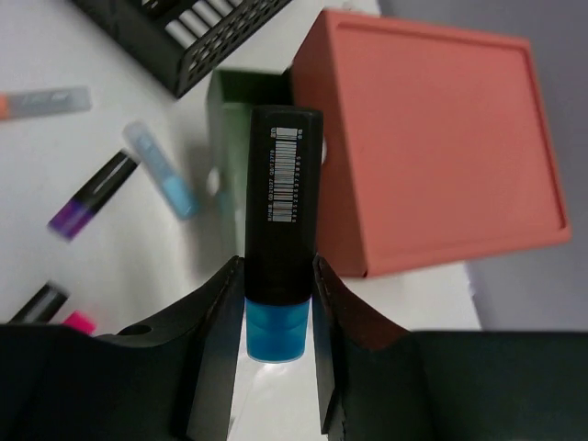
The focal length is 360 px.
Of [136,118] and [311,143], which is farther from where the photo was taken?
[136,118]

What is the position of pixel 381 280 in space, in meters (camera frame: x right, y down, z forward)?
(0.117, 0.073, 0.481)

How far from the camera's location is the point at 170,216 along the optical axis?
0.398 meters

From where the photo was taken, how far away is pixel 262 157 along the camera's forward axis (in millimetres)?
119

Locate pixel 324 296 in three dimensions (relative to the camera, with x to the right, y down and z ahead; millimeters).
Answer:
(8, 19, 100)

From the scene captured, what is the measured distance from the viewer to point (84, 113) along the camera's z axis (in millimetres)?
383

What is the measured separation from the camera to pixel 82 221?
35.5cm

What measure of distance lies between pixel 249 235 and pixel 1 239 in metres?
0.336

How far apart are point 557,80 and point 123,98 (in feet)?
1.536

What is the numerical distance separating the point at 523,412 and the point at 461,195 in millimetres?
258

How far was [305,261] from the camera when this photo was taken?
0.131 meters

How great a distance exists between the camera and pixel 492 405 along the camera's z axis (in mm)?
29

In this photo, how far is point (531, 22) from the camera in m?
0.382

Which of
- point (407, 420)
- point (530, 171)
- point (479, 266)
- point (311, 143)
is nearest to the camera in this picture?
point (407, 420)

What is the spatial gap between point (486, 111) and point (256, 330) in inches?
10.17

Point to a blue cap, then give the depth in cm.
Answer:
(277, 331), 13.6 cm

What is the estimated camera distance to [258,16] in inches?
17.29

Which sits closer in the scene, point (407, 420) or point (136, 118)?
point (407, 420)
